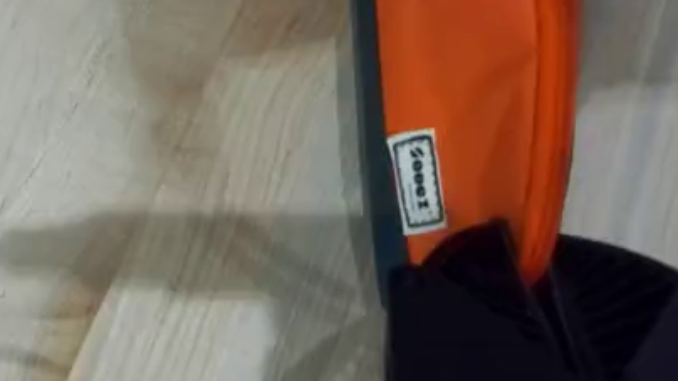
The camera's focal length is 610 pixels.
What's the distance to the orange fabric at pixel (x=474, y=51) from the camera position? Seen from the camera, the orange fabric at pixel (x=474, y=51) lies at a depth of 19.9cm.
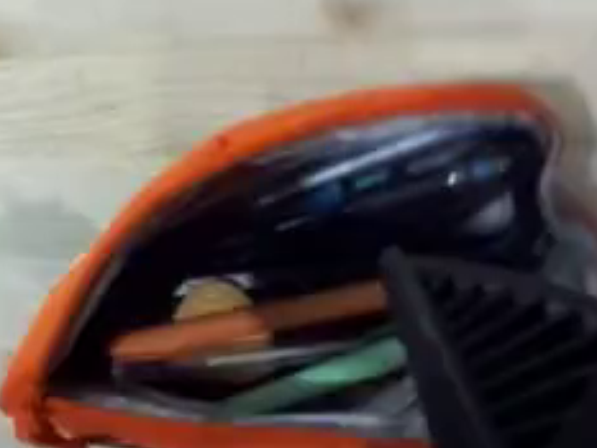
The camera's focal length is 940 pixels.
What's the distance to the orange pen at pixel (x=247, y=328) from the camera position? Seen from the camera, the orange pen at pixel (x=247, y=328) lies at a depth of 33.7cm.
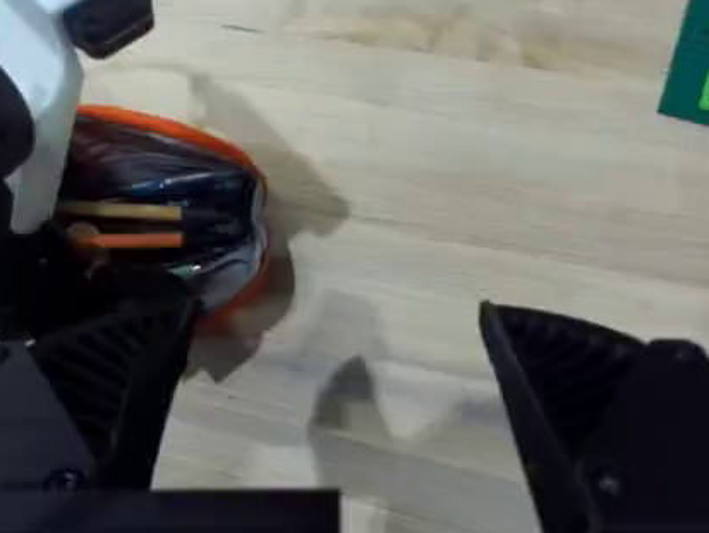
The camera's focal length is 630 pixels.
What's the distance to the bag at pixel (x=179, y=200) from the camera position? Seen from the camera, the bag at pixel (x=179, y=200) lies at a depth of 43.1cm.
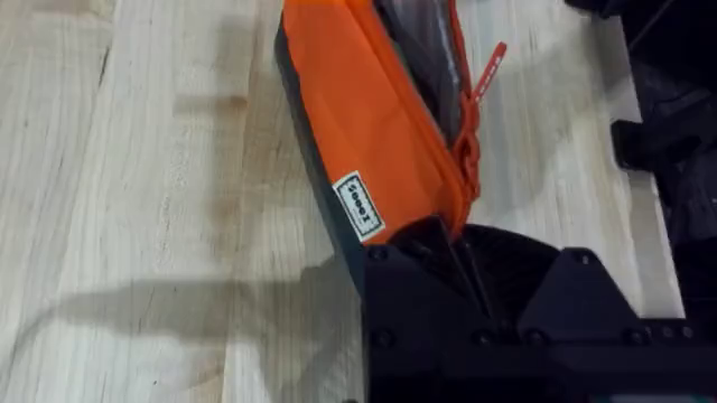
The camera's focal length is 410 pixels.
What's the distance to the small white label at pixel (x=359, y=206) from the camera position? Seen from the camera, the small white label at pixel (x=359, y=206) lies at a depth of 21.3cm.
